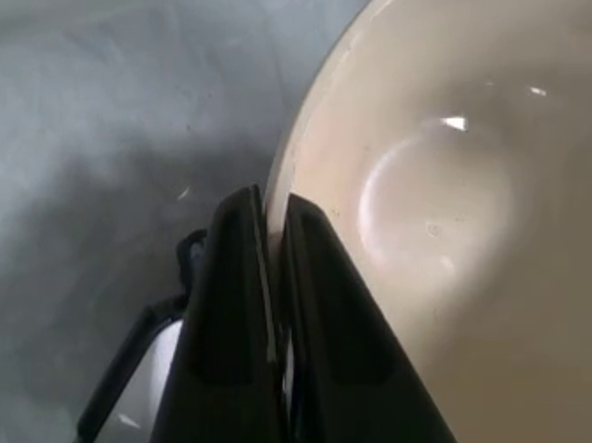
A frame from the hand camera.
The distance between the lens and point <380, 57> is 0.144m.
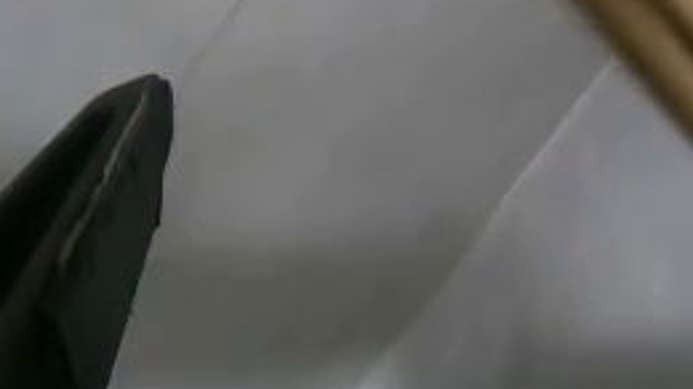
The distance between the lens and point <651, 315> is 0.763m.
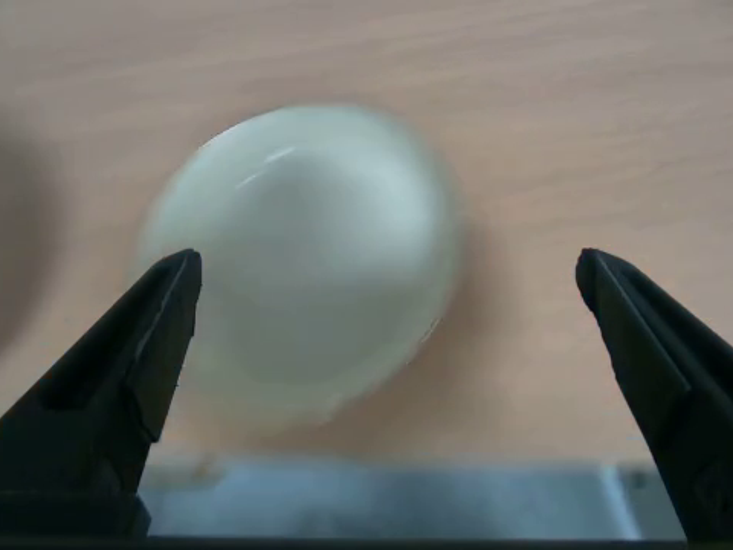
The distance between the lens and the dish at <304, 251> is 0.258m.
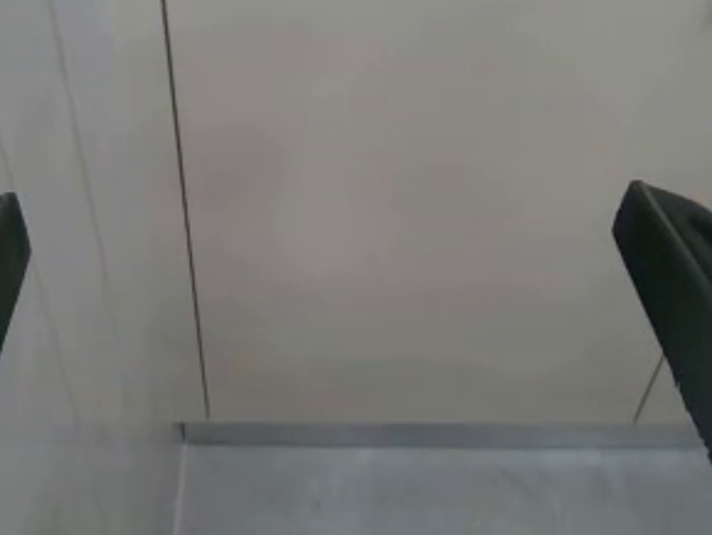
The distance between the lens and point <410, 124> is 0.542m.
